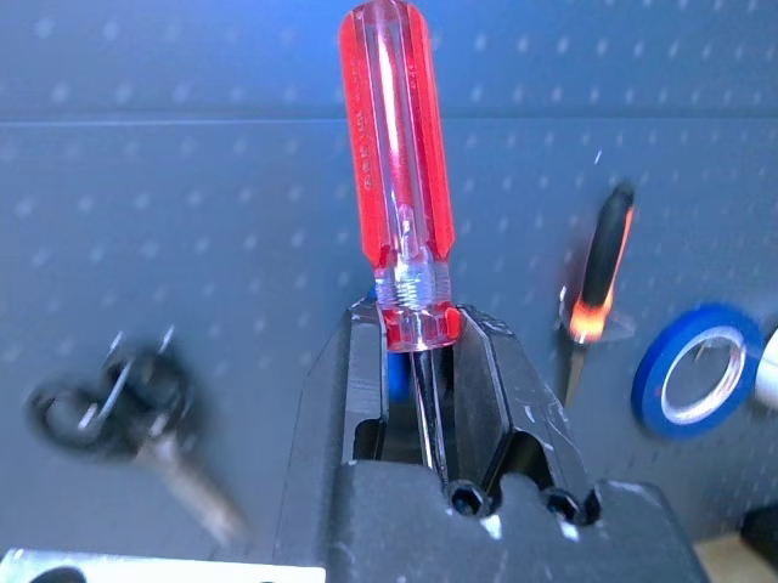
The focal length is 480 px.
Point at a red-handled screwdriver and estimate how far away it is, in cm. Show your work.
Position in the image: (406, 221)
Endpoints: (364, 246), (453, 236)
Apparent span = √((453 - 364)² + (246 - 236)²) = 90 px
True span ≈ 2.3 cm
Distance = focal length · true span / apparent span = 480 · 2.3 / 90 = 12.3 cm
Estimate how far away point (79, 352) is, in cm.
24.3
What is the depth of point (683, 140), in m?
0.281
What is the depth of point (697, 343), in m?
0.334
